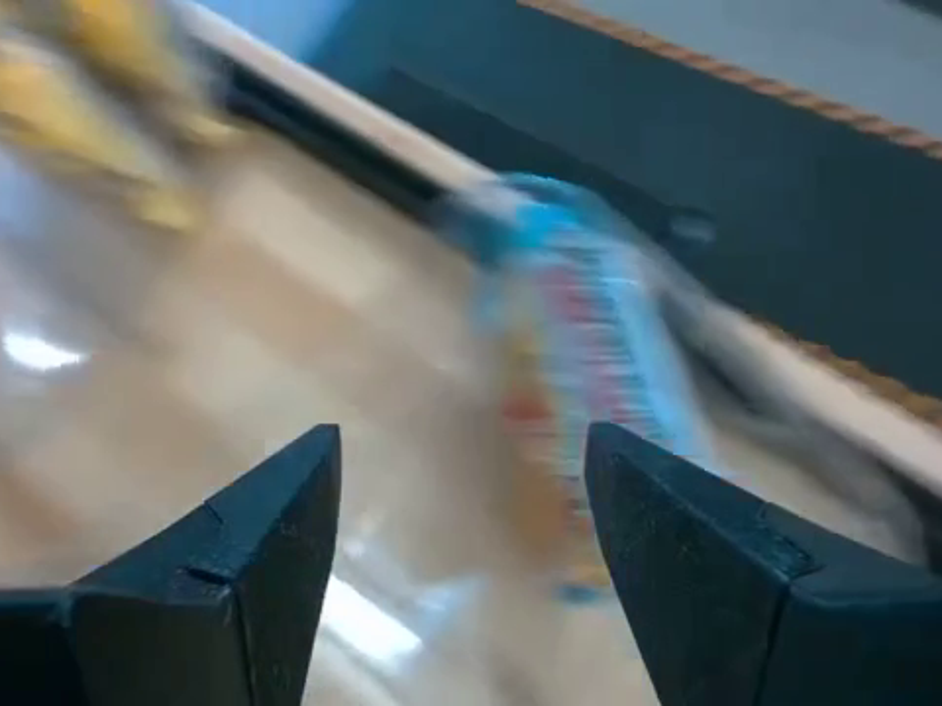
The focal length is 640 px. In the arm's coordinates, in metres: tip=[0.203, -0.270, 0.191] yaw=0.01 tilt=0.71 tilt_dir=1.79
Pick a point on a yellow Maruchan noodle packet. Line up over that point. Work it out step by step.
Yellow Maruchan noodle packet: at (0, 75)
Where the gripper would land: (518, 529)
Offset right in the picture ~ -0.195 m
Offset up in the picture ~ 0.174 m
Picture right, in the arm's axes = (cos(yaw), sin(yaw)) = (cos(0.01), sin(0.01)) = (1.000, 0.010)
Picture up, in the arm's axes = (-sin(yaw), cos(yaw)) = (-0.010, 1.000)
Move = offset right * picture right + offset up * picture up = -0.195 * (1.000, 0.010) + 0.174 * (-0.010, 1.000) = (-0.197, 0.172) m
New position = tip + move = (0.203, -0.270) + (-0.197, 0.172) = (0.006, -0.098) m
Length of the move = sqrt((-0.197)**2 + 0.172**2) = 0.262 m
Lined up before moving (within 0.02 m)? 0.262 >= 0.02, so no
